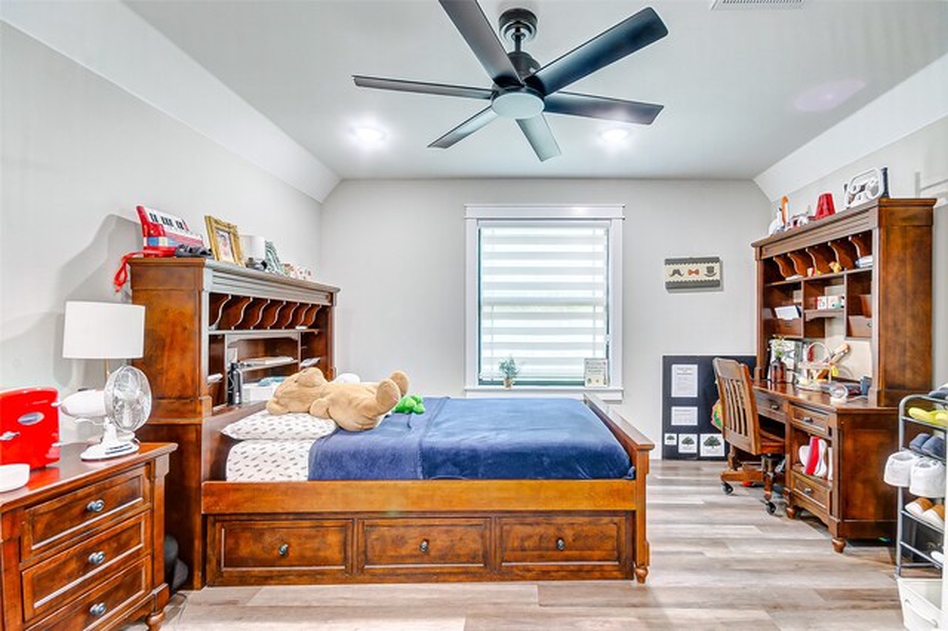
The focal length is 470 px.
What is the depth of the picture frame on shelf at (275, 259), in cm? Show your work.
Edges: (268, 240), (277, 274)
Actual size ≈ 23.7 cm
Apparent size = √((277 - 268)² + (274 - 240)²) = 35 px
Distance = focal length × actual size / apparent size = 470 × 23.7 / 35 = 318.3 cm
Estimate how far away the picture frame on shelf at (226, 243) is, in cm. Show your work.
Edges: (205, 216), (243, 265)
Actual size ≈ 36.6 cm
Apparent size = √((243 - 205)² + (265 - 216)²) = 62 px
Distance = focal length × actual size / apparent size = 470 × 36.6 / 62 = 277.5 cm
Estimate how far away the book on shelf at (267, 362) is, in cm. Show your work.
Edges: (239, 363), (294, 359)
Actual size ≈ 36.7 cm
Apparent size = √((294 - 239)² + (363 - 359)²) = 55 px
Distance = focal length × actual size / apparent size = 470 × 36.7 / 55 = 313.6 cm
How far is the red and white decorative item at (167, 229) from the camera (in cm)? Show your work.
Edges: (140, 226), (207, 247)
Actual size ≈ 34.0 cm
Apparent size = √((207 - 140)² + (247 - 226)²) = 70 px
Distance = focal length × actual size / apparent size = 470 × 34.0 / 70 = 228.3 cm
